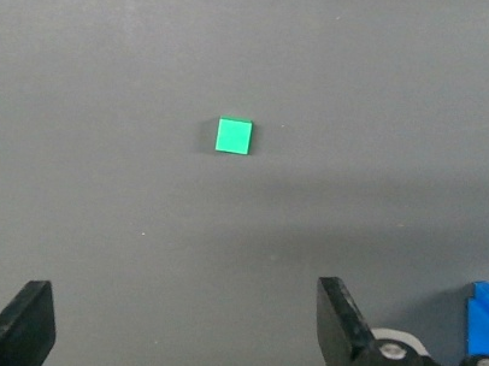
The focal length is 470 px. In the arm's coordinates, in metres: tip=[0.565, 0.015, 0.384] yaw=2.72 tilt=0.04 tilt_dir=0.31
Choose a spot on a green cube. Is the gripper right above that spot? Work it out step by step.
Green cube: at (234, 136)
Spot straight below the gripper: (217, 152)
Offset right in the image: about 0.019 m
Offset up in the image: about 0.018 m
Image right, in the arm's axes = (cos(yaw), sin(yaw)) = (cos(2.72), sin(2.72)) = (-0.912, 0.409)
Image up, in the arm's axes = (-sin(yaw), cos(yaw)) = (-0.409, -0.912)
Move = offset right * image right + offset up * image up = 0.019 * (-0.912, 0.409) + 0.018 * (-0.409, -0.912) = (-0.025, -0.009) m
New position = tip + move = (0.565, 0.015) + (-0.025, -0.009) = (0.540, 0.006) m
Distance to move = sqrt((-0.025)^2 + (-0.009)^2) = 0.027 m
Lined up (within 0.02 m)? 0.027 >= 0.02, so no
